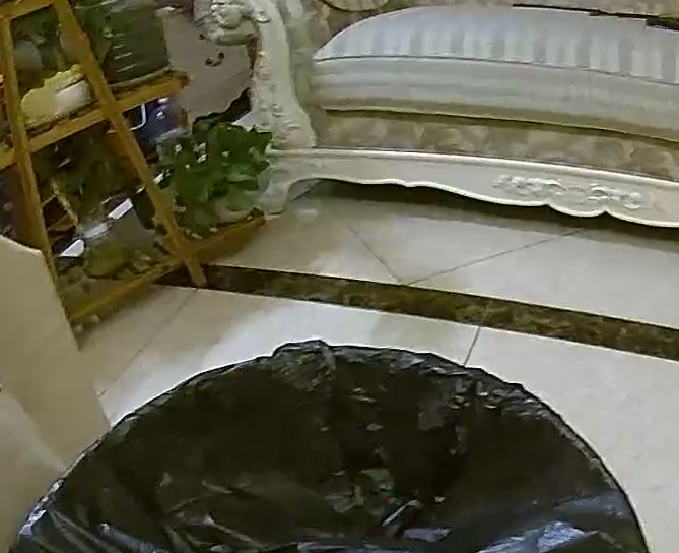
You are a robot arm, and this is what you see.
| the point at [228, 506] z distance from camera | 314 millimeters. |
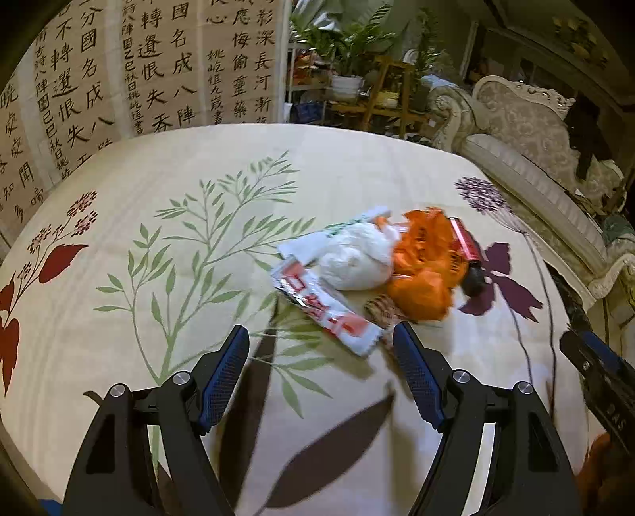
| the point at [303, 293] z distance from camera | 135 millimeters. |
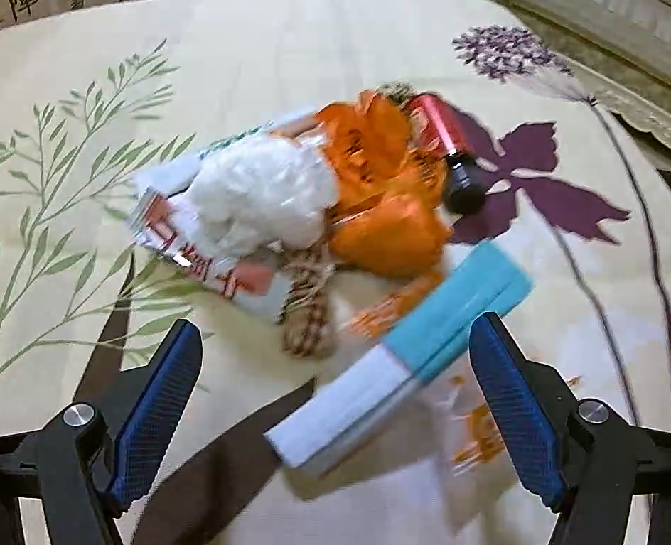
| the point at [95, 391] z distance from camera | 134 millimeters. |
